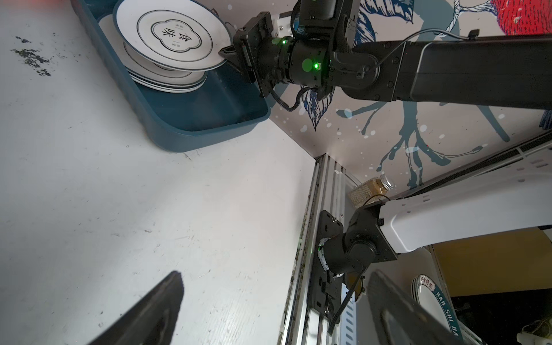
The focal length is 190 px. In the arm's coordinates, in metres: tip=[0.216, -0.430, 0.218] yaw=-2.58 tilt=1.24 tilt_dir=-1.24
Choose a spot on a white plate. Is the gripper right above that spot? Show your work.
White plate: at (171, 30)
Spot straight below the gripper: (174, 317)
Gap right in the image ≈ -0.142 m
Gap up in the image ≈ 0.367 m
Image right, in the arm's axes = (cos(yaw), sin(yaw)) = (cos(-2.58), sin(-2.58)) = (-0.846, -0.533)
Image up, in the arm's axes = (-sin(yaw), cos(yaw)) = (0.533, -0.846)
Move = gap right · image right + gap up · image up = -0.142 · (-0.846, -0.533) + 0.367 · (0.533, -0.846) = (0.316, -0.235) m
Target = tip + move = (0.216, -0.430) + (0.316, -0.235) = (0.532, -0.665) m
Distance to move = √(0.316² + (-0.235)²) = 0.394 m
Lined up (within 0.02 m)? 0.394 ≥ 0.02, so no
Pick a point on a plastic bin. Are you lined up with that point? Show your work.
Plastic bin: at (187, 121)
Spot straight below the gripper: (174, 317)
Gap right in the image ≈ -0.067 m, ignoring height (the point only appears right of the landing spot because of the viewpoint)
Gap up in the image ≈ 0.276 m
Image right, in the arm's axes = (cos(yaw), sin(yaw)) = (cos(-2.58), sin(-2.58)) = (-0.846, -0.533)
Image up, in the arm's axes = (-sin(yaw), cos(yaw)) = (0.533, -0.846)
Move = gap right · image right + gap up · image up = -0.067 · (-0.846, -0.533) + 0.276 · (0.533, -0.846) = (0.204, -0.198) m
Target = tip + move = (0.216, -0.430) + (0.204, -0.198) = (0.420, -0.628) m
Distance to move = √(0.204² + (-0.198)²) = 0.284 m
Lined up (within 0.02 m)? 0.284 ≥ 0.02, so no
